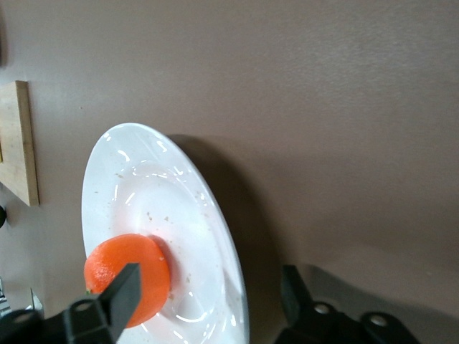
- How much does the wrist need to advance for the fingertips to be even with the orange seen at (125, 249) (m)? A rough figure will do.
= 0.05
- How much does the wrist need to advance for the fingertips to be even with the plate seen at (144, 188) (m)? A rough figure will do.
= 0.07
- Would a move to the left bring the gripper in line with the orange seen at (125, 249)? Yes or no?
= Yes
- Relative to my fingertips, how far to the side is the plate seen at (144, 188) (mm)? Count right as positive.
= -61
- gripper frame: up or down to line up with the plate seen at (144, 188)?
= up
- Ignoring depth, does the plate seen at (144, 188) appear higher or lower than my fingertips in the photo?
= Higher
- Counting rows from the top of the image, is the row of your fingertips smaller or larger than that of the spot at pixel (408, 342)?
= Smaller
